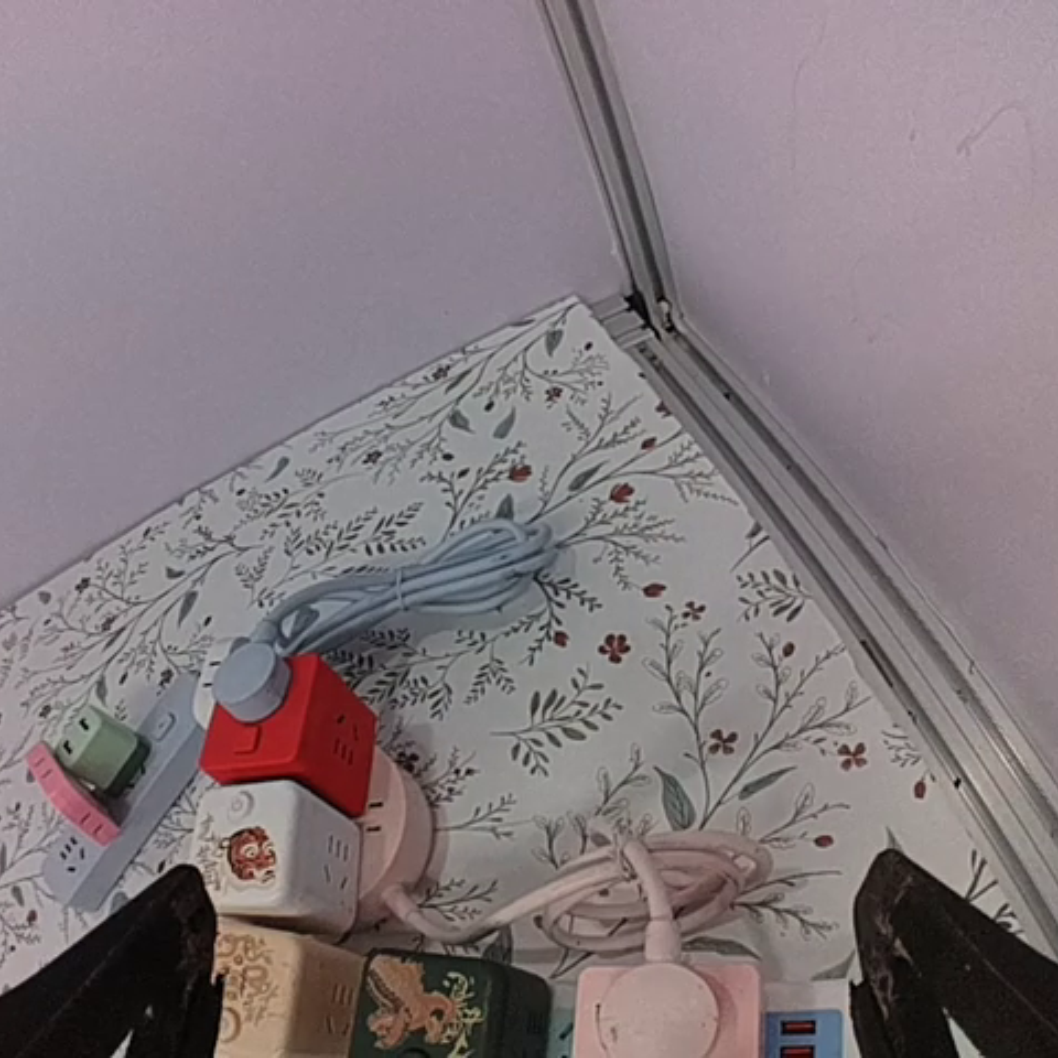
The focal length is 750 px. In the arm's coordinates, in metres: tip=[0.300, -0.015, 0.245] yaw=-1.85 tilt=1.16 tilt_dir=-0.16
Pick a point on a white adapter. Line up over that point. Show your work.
White adapter: pixel (274, 849)
Going straight down, the gripper lands at: (653, 989)
Error right in the image ≈ -0.148 m
Error up in the image ≈ 0.059 m
Image right, in the arm's axes = (cos(yaw), sin(yaw)) = (cos(-1.85), sin(-1.85)) = (-0.276, -0.961)
Image up, in the arm's axes = (-sin(yaw), cos(yaw)) = (0.961, -0.276)
Move = error right · image right + error up · image up = -0.148 · (-0.276, -0.961) + 0.059 · (0.961, -0.276) = (0.098, 0.126) m
Target = tip + move = (0.300, -0.015) + (0.098, 0.126) = (0.398, 0.111) m
Distance to move = √(0.098² + 0.126²) = 0.160 m
Lined up already (within 0.02 m)? 0.160 ≥ 0.02, so no
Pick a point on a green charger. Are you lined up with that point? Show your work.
Green charger: pixel (98, 748)
Going straight down, the gripper lands at: (653, 989)
Error right in the image ≈ -0.311 m
Error up in the image ≈ 0.130 m
Image right, in the arm's axes = (cos(yaw), sin(yaw)) = (cos(-1.85), sin(-1.85)) = (-0.276, -0.961)
Image up, in the arm's axes = (-sin(yaw), cos(yaw)) = (0.961, -0.276)
Move = error right · image right + error up · image up = -0.311 · (-0.276, -0.961) + 0.130 · (0.961, -0.276) = (0.211, 0.263) m
Target = tip + move = (0.300, -0.015) + (0.211, 0.263) = (0.511, 0.248) m
Distance to move = √(0.211² + 0.263²) = 0.337 m
Lined up (within 0.02 m)? 0.337 ≥ 0.02, so no
